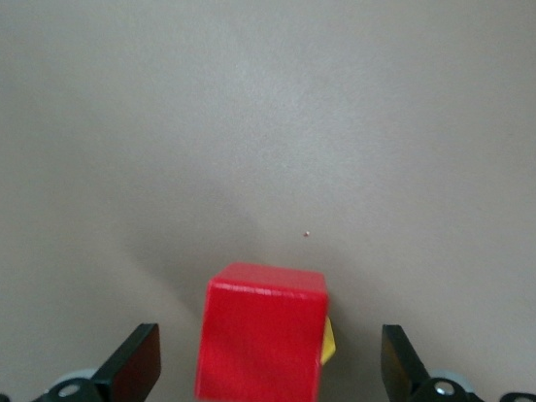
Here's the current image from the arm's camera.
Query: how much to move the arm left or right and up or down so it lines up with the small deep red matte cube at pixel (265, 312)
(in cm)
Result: left by 0.2 centimetres and up by 1.4 centimetres
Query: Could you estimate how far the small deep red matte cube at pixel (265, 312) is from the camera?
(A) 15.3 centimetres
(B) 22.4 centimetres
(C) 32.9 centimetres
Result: (A)
